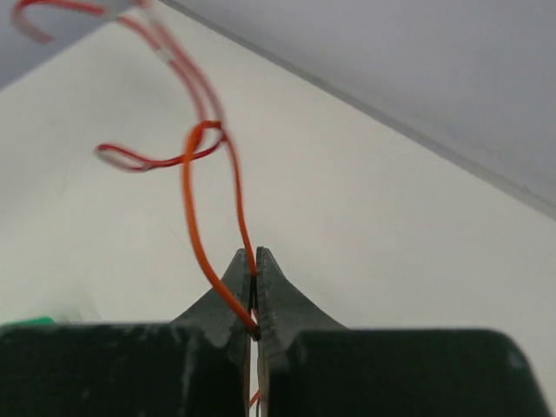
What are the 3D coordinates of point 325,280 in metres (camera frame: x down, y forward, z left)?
(0.066, 0.347, -0.043)

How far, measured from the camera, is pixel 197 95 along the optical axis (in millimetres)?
497

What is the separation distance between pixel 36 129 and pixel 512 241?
1.911 feet

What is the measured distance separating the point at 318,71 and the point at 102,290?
1.231ft

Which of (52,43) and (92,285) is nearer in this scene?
(92,285)

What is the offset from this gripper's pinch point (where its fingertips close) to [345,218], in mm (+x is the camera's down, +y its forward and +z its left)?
(-9, 229, -76)

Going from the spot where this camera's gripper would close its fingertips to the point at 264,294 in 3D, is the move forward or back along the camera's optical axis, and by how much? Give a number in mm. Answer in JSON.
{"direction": "back", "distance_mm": 53}

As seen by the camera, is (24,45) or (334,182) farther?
(24,45)

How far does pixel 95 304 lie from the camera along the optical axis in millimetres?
356

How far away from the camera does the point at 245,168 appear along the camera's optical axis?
423 millimetres

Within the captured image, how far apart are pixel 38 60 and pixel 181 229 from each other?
463mm

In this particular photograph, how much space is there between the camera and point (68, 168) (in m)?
0.453

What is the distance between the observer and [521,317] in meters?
0.314

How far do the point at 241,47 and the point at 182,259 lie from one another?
1.094ft

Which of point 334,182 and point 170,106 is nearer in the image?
point 334,182

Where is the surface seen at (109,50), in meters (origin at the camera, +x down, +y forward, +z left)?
(-0.248, 0.575, 0.266)

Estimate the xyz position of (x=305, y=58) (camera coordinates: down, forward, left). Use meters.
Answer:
(-0.199, 0.501, -0.036)

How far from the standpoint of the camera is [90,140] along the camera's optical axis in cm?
47.5

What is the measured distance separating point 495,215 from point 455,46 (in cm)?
15.9

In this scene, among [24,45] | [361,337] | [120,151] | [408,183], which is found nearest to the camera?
[361,337]

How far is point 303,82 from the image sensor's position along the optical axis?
487 millimetres

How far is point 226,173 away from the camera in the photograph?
16.66 inches

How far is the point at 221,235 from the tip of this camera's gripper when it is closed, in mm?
238

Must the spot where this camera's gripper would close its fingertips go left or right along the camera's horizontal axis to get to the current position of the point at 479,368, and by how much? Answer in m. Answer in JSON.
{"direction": "right", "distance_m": 0.026}

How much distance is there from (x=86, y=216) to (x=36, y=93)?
0.869 feet

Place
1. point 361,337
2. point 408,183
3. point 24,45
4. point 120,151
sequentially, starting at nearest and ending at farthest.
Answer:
point 361,337, point 408,183, point 120,151, point 24,45

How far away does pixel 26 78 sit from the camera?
562 mm
